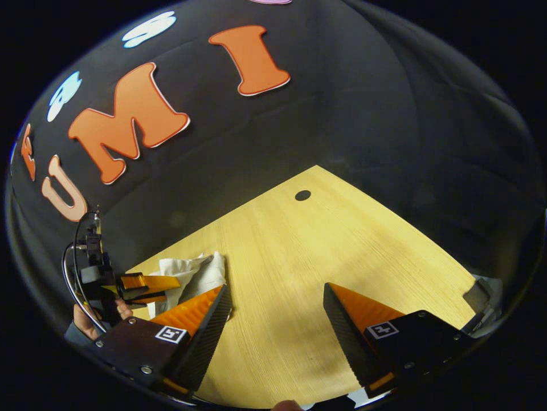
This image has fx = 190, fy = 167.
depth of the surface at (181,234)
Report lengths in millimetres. 667
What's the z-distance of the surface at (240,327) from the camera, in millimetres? 301
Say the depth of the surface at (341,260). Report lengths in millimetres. 337
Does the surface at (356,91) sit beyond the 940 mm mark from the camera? No
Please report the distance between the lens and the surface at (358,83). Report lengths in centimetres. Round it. 42
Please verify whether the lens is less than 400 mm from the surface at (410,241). Yes
